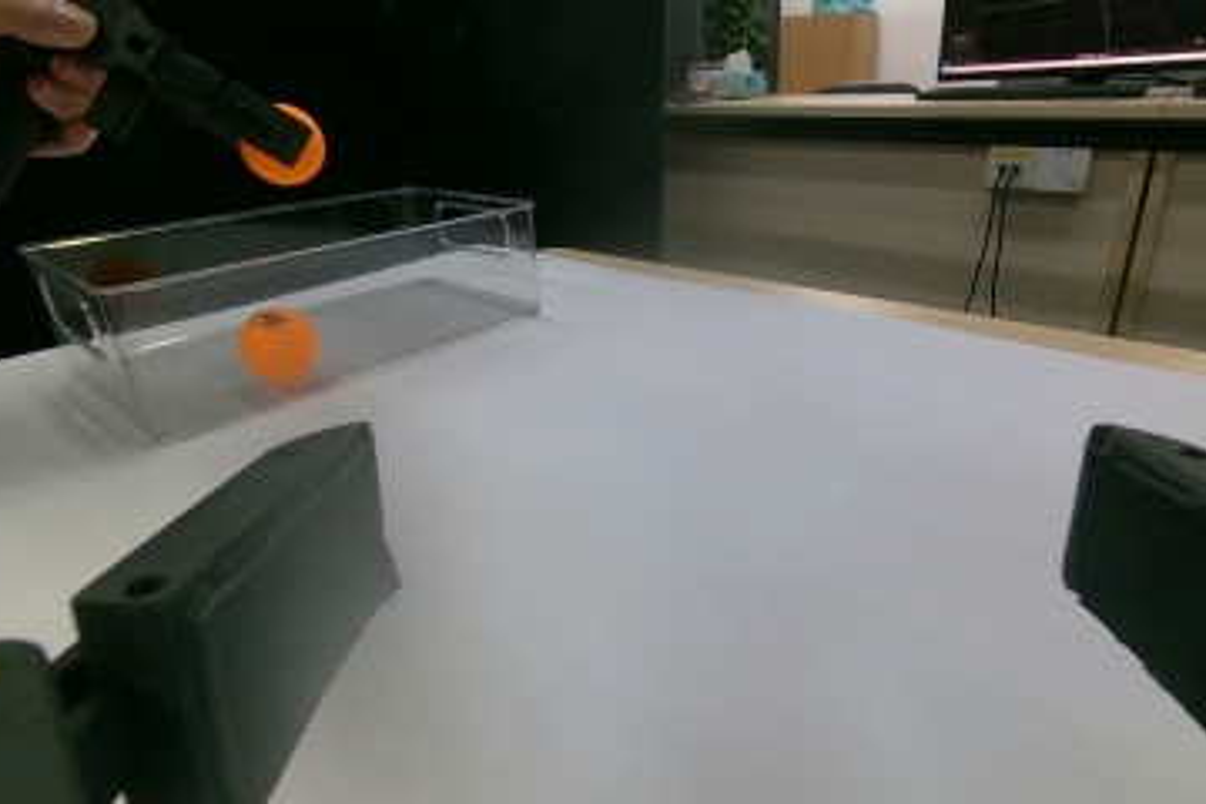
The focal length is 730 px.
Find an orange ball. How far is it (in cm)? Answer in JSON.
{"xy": [279, 340], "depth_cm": 37.8}
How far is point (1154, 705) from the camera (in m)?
0.190
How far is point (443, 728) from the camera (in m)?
0.194
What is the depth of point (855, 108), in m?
1.530
